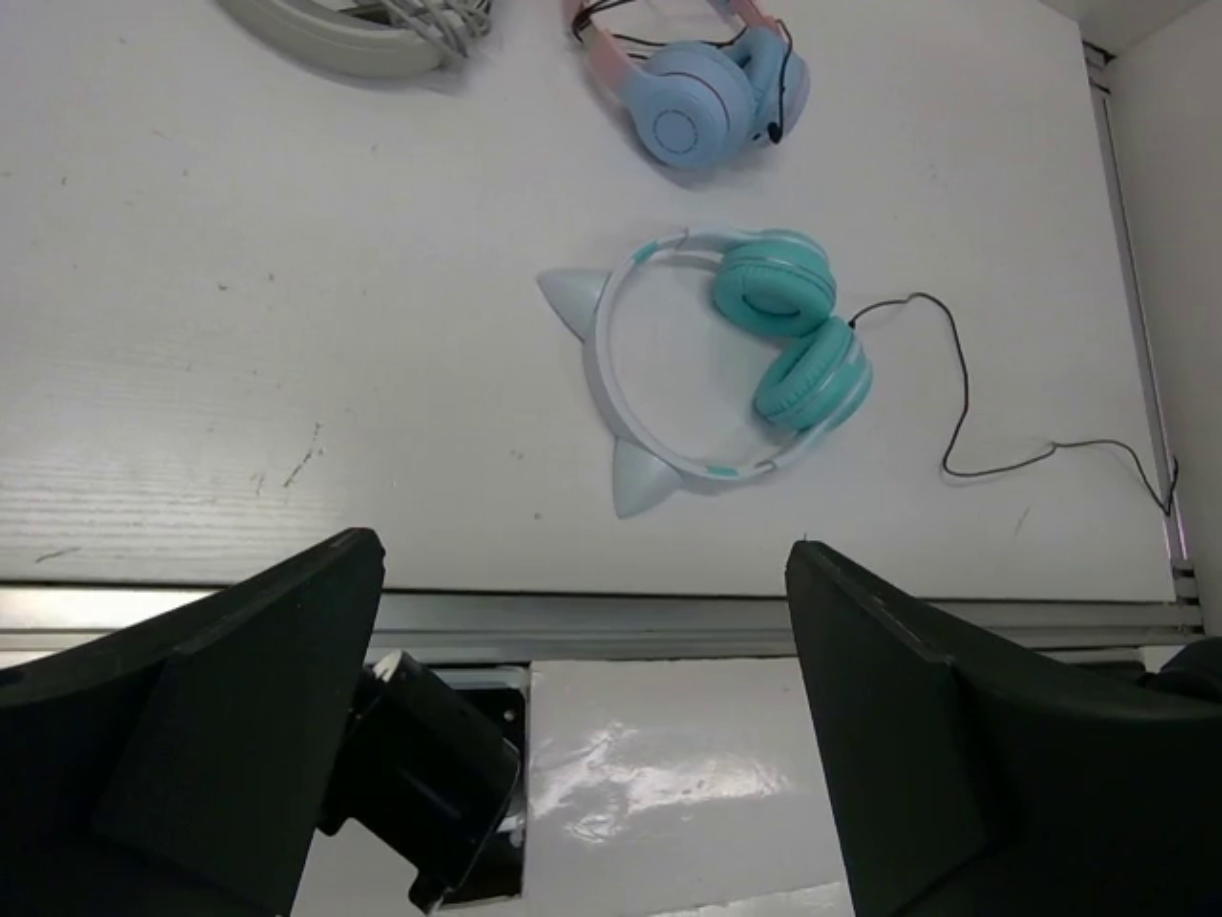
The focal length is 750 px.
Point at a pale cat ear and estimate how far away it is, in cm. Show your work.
Pixel: (569, 287)
Edges: (541, 287), (597, 306)
Size in the image = sqrt((597 - 541)^2 + (306 - 287)^2) = 59 px
Real size ≈ 4.1 cm
Depth = focal length * real size / size in the image = 750 * 4.1 / 59 = 52.1 cm
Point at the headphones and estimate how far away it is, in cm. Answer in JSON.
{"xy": [774, 287], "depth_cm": 51.2}
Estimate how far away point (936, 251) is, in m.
0.691
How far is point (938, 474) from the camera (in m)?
0.633
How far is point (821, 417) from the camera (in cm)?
51.4
